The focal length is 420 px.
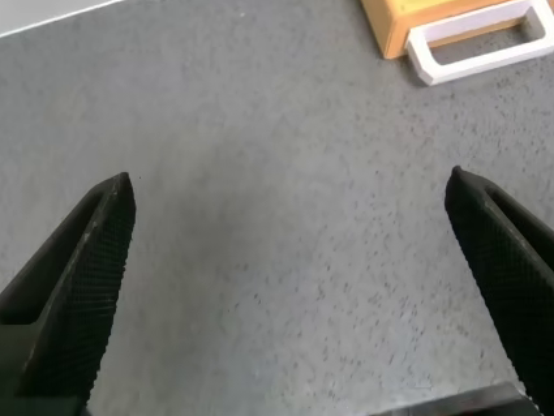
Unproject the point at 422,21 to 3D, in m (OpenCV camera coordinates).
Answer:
(0.150, -0.193, 0.438)

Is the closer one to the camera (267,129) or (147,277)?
(147,277)

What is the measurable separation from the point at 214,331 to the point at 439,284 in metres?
0.227

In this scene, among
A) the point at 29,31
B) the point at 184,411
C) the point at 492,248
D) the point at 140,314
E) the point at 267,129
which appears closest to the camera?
the point at 492,248

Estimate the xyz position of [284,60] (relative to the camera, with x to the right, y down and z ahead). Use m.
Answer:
(0.009, -0.178, 0.507)

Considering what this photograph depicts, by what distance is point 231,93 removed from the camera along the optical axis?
500 mm

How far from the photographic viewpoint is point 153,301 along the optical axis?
0.435 meters

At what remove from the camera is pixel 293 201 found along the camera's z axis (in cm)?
45.5

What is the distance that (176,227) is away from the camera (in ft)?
1.499

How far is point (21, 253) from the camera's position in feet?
1.519

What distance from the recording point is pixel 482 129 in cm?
46.1

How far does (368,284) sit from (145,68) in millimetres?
373

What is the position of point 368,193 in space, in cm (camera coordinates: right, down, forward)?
(9.6, -1.5, 45.1)

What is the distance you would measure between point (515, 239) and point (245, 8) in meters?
0.521

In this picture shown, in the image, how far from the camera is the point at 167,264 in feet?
1.463

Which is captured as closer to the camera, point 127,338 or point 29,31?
point 127,338

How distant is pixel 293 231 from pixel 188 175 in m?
0.136

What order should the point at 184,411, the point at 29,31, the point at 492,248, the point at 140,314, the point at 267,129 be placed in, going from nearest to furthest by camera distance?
the point at 492,248
the point at 184,411
the point at 140,314
the point at 267,129
the point at 29,31

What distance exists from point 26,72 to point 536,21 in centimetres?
61.0

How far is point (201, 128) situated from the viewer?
49.0 cm

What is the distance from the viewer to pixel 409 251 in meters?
0.431

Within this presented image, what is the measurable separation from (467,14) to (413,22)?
56 millimetres

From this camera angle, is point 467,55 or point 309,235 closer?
point 309,235
